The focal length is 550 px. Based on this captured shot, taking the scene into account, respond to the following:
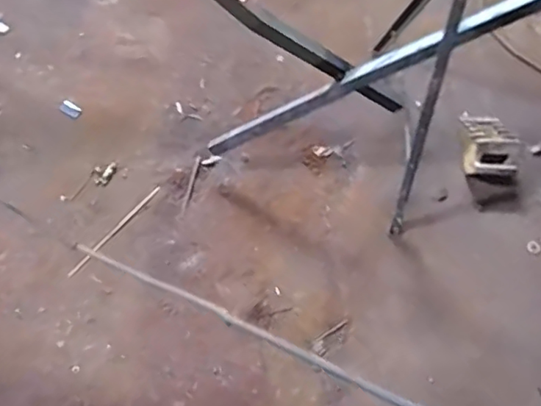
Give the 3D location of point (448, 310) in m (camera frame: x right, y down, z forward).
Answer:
(0.487, 0.296, 1.569)

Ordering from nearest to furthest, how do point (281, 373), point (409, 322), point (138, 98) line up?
point (281, 373) < point (409, 322) < point (138, 98)

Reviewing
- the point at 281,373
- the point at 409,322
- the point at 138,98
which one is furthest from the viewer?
the point at 138,98

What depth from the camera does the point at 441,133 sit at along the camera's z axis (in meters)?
1.840

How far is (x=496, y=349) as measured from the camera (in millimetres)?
1492

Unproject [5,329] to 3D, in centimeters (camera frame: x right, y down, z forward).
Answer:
(-70.1, 33.6, 138.4)

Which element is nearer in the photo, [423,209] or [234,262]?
[234,262]

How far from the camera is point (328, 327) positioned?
147.2 centimetres

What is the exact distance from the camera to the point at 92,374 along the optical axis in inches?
53.62

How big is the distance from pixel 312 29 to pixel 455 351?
1212 millimetres

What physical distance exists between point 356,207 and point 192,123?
0.573 meters

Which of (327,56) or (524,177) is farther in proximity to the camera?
(524,177)

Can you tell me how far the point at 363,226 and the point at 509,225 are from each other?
39.8cm

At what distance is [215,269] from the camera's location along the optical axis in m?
1.512

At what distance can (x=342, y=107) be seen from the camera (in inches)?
67.73

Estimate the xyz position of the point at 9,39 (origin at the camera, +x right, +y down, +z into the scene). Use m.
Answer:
(-0.904, -0.567, 1.828)

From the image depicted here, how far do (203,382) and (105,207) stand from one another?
0.584 metres

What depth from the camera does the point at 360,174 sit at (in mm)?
1709

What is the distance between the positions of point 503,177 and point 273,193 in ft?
2.174

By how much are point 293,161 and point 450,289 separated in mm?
584

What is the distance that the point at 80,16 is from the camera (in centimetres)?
186.7

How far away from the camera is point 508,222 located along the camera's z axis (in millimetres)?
1635
